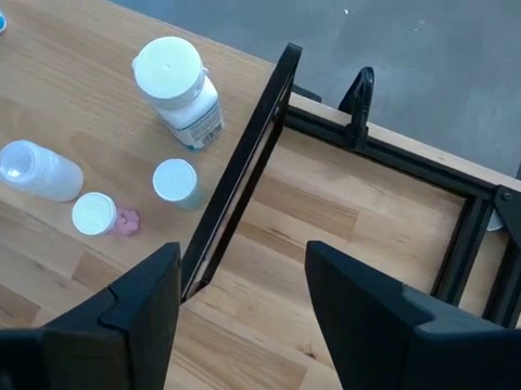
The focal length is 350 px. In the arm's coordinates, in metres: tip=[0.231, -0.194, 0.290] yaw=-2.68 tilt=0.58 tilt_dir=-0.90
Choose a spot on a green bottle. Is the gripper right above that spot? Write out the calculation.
Green bottle: at (176, 181)
Spot straight below the gripper: (261, 265)
Offset right in the picture: about -0.047 m
Offset up in the picture: about 0.047 m
Picture right, in the arm's axes = (cos(yaw), sin(yaw)) = (cos(-2.68), sin(-2.68)) = (-0.895, -0.445)
Picture up, in the arm's axes = (-sin(yaw), cos(yaw)) = (0.445, -0.895)
Move = offset right * picture right + offset up * picture up = -0.047 * (-0.895, -0.445) + 0.047 * (0.445, -0.895) = (0.063, -0.021) m
Target = tip + move = (0.231, -0.194) + (0.063, -0.021) = (0.294, -0.215) m
Length of the move = sqrt(0.063^2 + (-0.021)^2) = 0.066 m
Lined up (within 0.02 m)? 0.066 >= 0.02, so no
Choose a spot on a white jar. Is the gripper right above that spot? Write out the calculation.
White jar: at (176, 92)
Spot straight below the gripper: (261, 265)
Offset right in the picture: about -0.043 m
Offset up in the picture: about 0.093 m
Picture right, in the arm's axes = (cos(yaw), sin(yaw)) = (cos(-2.68), sin(-2.68)) = (-0.895, -0.445)
Picture up, in the arm's axes = (-sin(yaw), cos(yaw)) = (0.445, -0.895)
Move = offset right * picture right + offset up * picture up = -0.043 * (-0.895, -0.445) + 0.093 * (0.445, -0.895) = (0.080, -0.064) m
Target = tip + move = (0.231, -0.194) + (0.080, -0.064) = (0.311, -0.258) m
Length of the move = sqrt(0.080^2 + (-0.064)^2) = 0.102 m
Lined up (within 0.02 m)? 0.102 >= 0.02, so no
